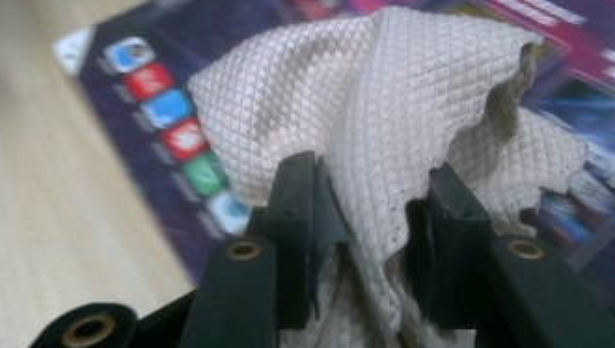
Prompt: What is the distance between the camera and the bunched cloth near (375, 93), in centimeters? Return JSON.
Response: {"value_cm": 8.2}

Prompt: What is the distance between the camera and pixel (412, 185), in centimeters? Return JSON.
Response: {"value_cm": 7.4}

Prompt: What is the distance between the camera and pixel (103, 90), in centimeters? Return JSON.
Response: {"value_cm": 14.0}

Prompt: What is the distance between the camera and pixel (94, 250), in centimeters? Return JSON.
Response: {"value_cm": 12.3}

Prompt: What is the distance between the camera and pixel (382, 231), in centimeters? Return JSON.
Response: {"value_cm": 7.1}

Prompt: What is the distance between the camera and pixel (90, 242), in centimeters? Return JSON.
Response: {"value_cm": 12.4}

